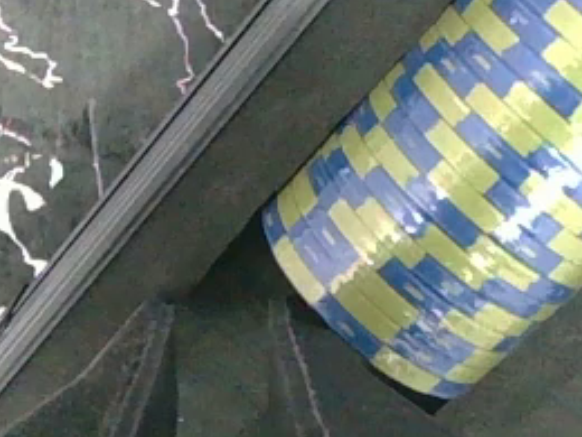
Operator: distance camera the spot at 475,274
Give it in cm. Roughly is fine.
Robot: Around 13 centimetres.
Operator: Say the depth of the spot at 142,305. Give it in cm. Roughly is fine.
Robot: 15 centimetres or so.
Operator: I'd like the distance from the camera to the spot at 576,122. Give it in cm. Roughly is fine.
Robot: That's 12 centimetres.
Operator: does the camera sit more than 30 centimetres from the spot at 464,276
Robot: no
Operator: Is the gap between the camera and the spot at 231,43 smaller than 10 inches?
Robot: yes
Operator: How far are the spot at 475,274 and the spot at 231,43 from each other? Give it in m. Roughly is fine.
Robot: Around 0.06 metres.
